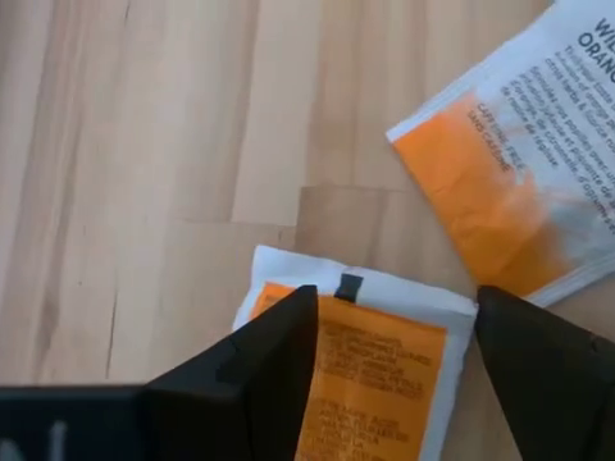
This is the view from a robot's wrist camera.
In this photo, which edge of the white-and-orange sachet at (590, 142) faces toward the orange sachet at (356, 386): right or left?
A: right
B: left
B: left
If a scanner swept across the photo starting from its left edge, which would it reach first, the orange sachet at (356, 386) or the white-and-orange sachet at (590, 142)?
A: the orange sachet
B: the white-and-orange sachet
A: the orange sachet
